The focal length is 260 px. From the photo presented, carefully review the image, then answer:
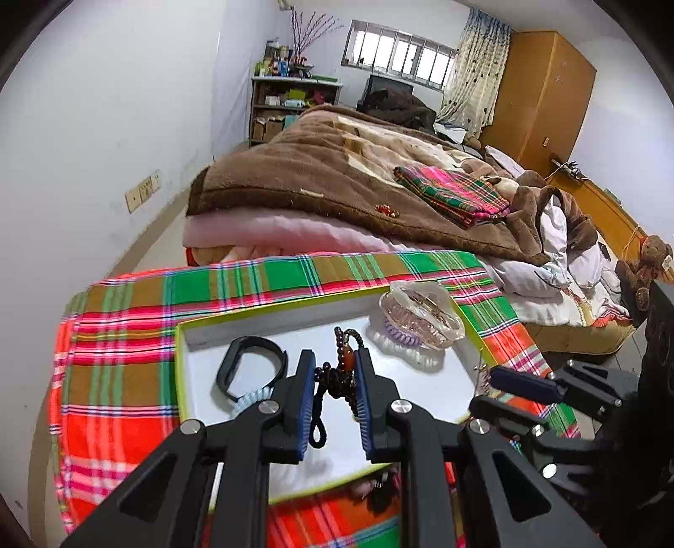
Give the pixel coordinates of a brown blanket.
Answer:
(338, 169)

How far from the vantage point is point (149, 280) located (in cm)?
24.7

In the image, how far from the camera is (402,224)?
0.480m

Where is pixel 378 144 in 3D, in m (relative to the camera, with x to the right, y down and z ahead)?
(0.175, -0.564, 0.878)

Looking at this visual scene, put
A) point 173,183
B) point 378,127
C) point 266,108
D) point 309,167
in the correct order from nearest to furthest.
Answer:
point 309,167 → point 173,183 → point 378,127 → point 266,108

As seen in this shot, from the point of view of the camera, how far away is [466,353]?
0.254 metres

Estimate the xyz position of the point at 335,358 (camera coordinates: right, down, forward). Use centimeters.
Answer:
(0.2, 6.2, 23.3)

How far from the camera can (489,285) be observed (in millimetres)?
361

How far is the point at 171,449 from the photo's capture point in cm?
5.4

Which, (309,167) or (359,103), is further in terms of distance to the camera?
(359,103)

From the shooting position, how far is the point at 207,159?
1334 mm

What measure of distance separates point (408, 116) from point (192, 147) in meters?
1.694

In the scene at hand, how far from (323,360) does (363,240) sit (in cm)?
25.9

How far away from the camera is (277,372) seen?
0.698ft

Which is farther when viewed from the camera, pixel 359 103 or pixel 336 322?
pixel 359 103

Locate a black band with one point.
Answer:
[248,366]

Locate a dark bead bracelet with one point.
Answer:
[338, 375]

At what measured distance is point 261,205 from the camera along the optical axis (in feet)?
1.282

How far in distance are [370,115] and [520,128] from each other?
1.284m

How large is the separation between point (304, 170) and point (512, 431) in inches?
19.41
